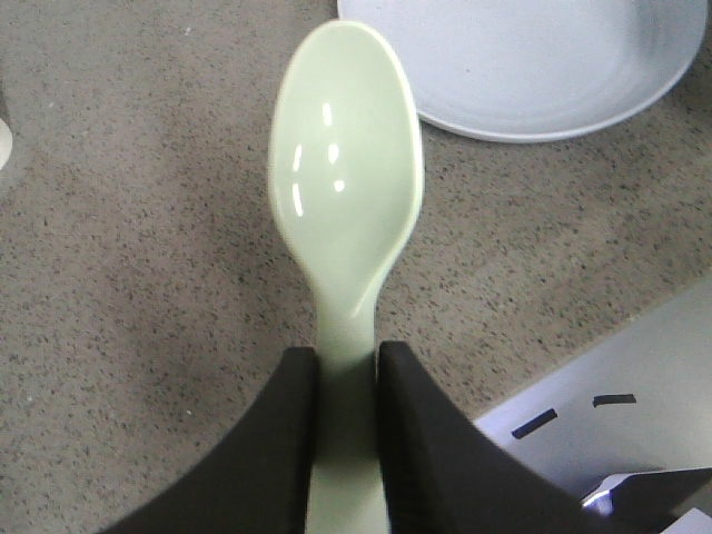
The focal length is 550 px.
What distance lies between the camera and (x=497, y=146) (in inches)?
12.89

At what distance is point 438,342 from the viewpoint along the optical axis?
28.5 cm

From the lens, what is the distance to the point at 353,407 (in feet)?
0.343

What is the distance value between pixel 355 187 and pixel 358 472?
2.18 inches

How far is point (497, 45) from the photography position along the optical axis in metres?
0.350

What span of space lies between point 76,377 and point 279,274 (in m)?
0.122

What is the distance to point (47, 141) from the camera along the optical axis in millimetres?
369

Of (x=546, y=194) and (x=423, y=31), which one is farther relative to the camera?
(x=423, y=31)

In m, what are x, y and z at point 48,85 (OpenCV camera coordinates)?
(-0.205, -0.113, 0.389)

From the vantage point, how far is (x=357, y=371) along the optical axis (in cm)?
10.6

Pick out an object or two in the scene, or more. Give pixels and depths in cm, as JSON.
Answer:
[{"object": "scoop", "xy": [346, 167], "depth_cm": 11.4}, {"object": "plate", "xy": [534, 67], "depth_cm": 33.9}]

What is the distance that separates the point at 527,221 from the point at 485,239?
2.6 centimetres

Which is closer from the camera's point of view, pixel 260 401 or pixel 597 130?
pixel 260 401

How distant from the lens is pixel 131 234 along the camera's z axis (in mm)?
333

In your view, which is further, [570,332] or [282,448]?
[570,332]

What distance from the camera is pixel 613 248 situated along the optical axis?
0.965 ft

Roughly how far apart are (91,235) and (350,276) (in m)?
0.272

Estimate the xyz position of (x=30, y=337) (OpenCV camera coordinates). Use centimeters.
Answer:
(-17.5, 5.2, 31.3)
